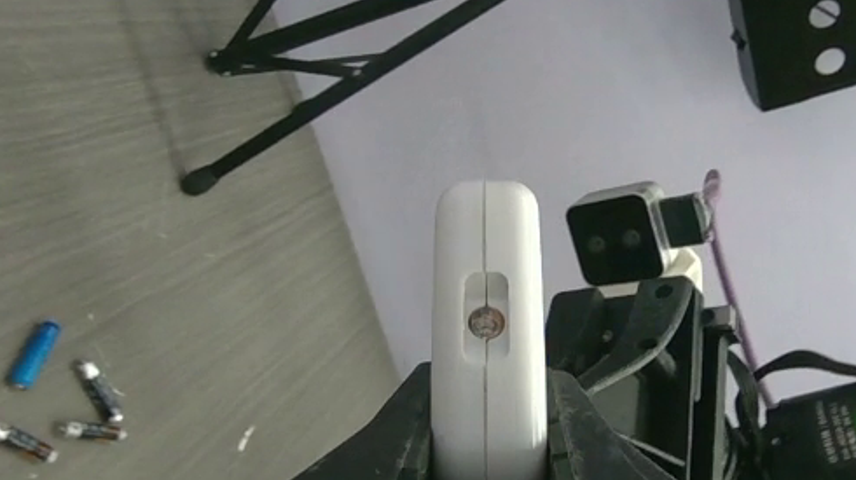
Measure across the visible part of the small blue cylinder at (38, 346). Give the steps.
Real size ≈ 4.3 cm
Edge pixels: (16, 388), (53, 321)
Size in pixels = sqrt((53 - 16)^2 + (388 - 321)^2) = 77 px
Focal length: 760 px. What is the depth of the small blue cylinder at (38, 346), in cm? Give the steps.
Depth = focal length * real size / size in pixels = 760 * 4.3 / 77 = 42.4 cm
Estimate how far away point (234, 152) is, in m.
0.573
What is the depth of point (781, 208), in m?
0.766
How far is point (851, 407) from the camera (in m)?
0.329
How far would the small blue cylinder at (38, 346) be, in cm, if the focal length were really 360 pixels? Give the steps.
Depth = focal length * real size / size in pixels = 360 * 4.3 / 77 = 20.1 cm
